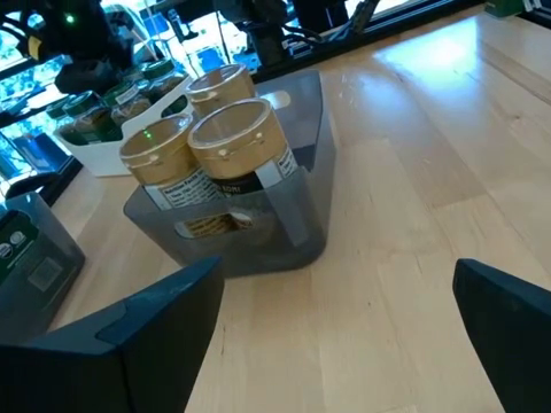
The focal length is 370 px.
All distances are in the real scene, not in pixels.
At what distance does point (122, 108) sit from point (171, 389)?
1.509ft

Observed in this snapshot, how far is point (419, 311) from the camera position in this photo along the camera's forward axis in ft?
0.693

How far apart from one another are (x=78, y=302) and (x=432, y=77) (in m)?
0.444

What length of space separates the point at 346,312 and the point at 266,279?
0.237ft

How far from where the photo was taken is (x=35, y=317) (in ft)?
1.080

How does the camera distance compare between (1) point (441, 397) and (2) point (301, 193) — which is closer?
(1) point (441, 397)

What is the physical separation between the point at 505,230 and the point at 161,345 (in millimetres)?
233

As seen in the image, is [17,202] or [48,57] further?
[48,57]

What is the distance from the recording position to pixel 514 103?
0.329 m

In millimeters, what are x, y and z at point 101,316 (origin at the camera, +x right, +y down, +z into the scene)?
(-32, 20, 70)

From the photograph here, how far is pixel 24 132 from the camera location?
267.5cm

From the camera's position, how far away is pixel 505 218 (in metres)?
0.236

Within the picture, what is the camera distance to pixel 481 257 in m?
0.222

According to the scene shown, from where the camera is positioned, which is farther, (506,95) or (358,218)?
(506,95)

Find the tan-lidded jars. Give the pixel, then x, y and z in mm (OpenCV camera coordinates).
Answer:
(237, 137), at (-21, -40, 216)

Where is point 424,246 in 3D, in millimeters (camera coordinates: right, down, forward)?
(102, 27, 246)

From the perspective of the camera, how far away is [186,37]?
3.451 feet

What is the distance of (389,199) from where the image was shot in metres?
0.296
